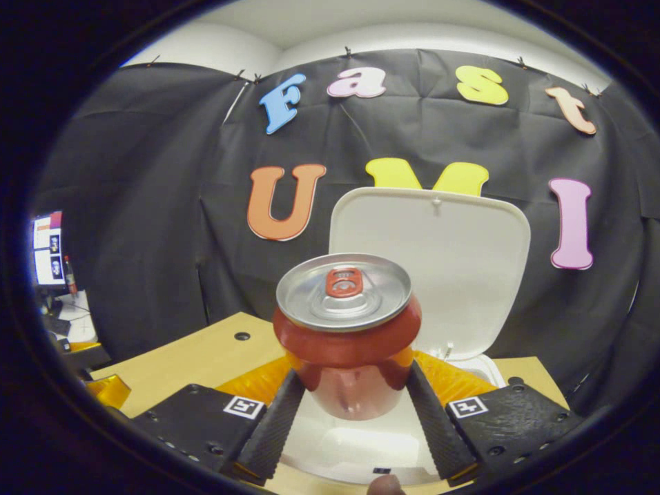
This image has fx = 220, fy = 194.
(1) how wide would u say the lid near [344, 292] is
Answer in a sentence.
Solution: To fit around the lid near [344, 292], the fingers should spread 2.2 inches.
